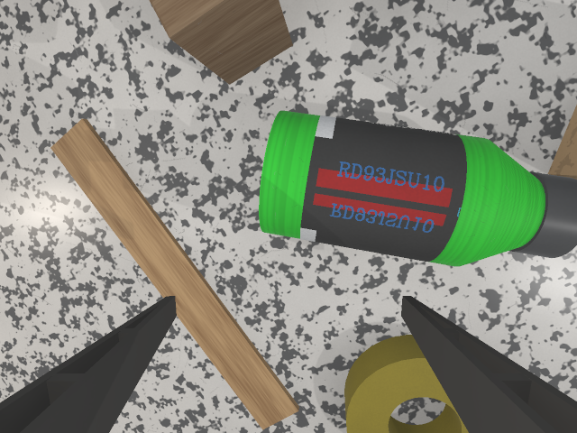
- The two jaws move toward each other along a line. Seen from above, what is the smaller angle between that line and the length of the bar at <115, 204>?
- approximately 55 degrees
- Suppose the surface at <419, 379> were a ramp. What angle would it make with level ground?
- approximately 0 degrees
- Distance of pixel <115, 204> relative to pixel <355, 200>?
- approximately 126 mm
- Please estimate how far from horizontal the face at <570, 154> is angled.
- approximately 90 degrees
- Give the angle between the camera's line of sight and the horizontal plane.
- approximately 78 degrees
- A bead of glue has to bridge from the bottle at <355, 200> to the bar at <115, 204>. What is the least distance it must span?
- approximately 53 mm
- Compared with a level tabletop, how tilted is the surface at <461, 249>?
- approximately 35 degrees
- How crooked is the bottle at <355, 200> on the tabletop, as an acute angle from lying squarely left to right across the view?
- approximately 9 degrees
